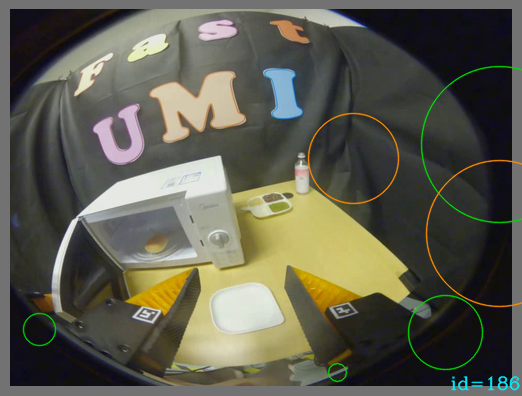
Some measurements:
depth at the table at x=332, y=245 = 42.4cm
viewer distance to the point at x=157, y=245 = 40.9cm
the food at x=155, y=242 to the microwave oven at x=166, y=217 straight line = 14.8cm
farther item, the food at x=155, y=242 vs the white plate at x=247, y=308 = the food
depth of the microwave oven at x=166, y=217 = 54.0cm
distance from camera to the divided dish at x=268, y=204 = 64.6cm
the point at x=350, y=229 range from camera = 46.3cm
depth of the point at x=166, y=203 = 29.7cm
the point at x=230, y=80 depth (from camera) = 52.9cm
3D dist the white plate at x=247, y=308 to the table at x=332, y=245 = 29.1cm
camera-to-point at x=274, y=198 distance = 67.9cm
